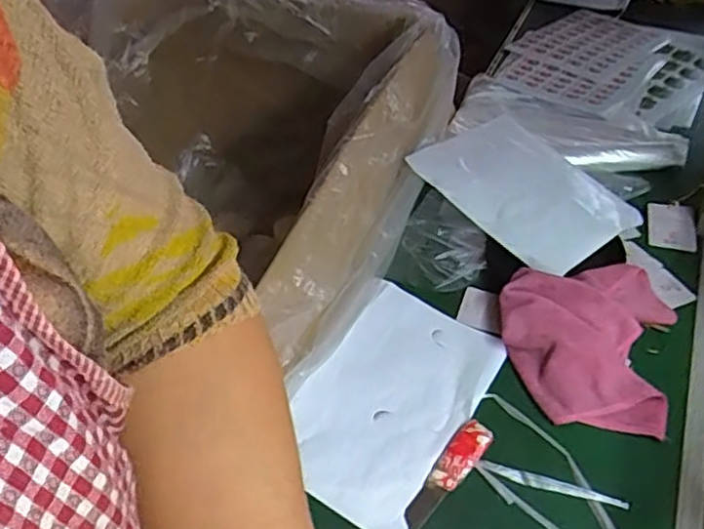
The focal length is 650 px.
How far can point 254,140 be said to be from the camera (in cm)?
113.0

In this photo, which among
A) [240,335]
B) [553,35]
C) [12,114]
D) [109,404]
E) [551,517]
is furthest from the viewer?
[553,35]

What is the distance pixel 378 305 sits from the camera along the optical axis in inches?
26.54

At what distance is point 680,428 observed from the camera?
0.56 m

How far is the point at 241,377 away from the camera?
30.4cm

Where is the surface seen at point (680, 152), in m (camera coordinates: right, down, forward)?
(0.424, -0.144, 0.844)

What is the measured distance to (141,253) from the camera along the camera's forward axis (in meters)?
0.28

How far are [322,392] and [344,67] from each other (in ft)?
1.79

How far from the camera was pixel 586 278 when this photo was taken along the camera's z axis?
0.65 m

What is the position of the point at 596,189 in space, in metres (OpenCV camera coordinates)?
(0.289, -0.088, 0.773)

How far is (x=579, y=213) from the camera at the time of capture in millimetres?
734

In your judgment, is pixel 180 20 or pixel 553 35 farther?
pixel 553 35

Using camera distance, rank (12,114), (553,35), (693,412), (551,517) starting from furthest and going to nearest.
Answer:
(553,35), (693,412), (551,517), (12,114)

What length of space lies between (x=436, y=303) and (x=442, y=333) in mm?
42

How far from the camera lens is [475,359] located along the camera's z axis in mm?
623

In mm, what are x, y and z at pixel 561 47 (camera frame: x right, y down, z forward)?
(347, -360, 1085)

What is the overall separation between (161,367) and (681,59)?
1.05 metres

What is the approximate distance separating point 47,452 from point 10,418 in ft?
0.06

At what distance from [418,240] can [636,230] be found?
0.25 metres

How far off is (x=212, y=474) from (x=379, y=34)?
30.11 inches

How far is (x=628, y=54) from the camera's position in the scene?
1074mm

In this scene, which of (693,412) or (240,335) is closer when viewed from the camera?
(240,335)

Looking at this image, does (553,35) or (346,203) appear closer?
(346,203)
